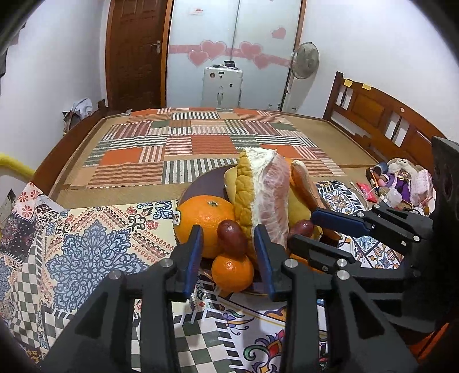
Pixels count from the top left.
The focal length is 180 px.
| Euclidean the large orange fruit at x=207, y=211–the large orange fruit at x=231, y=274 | 5.4 cm |
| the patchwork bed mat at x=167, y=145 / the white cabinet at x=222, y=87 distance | 108.4 cm |
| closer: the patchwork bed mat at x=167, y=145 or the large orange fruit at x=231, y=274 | The large orange fruit |
